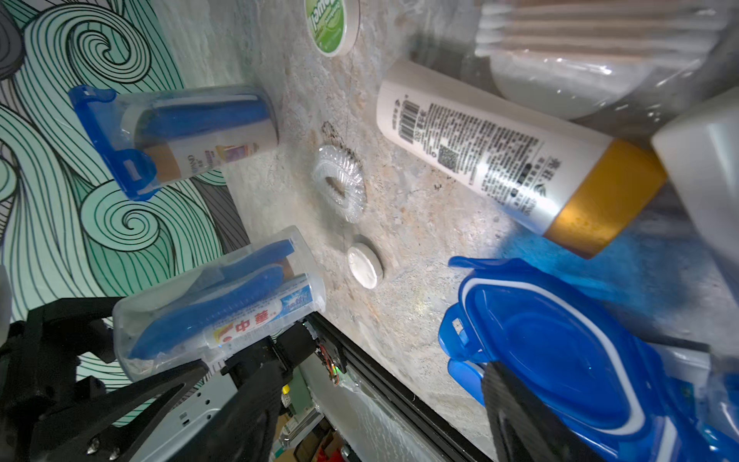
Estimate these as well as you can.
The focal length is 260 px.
[INFO] wrist cam up-down from the tool axis to the gold cap at <627, 177>: up by 0.064 m
[INFO] lateral correction for the gold cap at <627, 177>: right by 0.081 m
[INFO] the gold cap at <627, 177> offset from the jaw tips along pointing direction: 0.021 m
